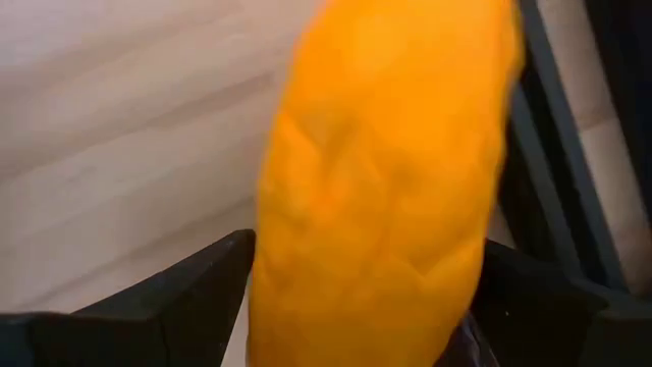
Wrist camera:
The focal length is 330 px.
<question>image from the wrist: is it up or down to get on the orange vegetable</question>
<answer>up</answer>
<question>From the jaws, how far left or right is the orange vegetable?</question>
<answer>right: 0.2 centimetres</answer>
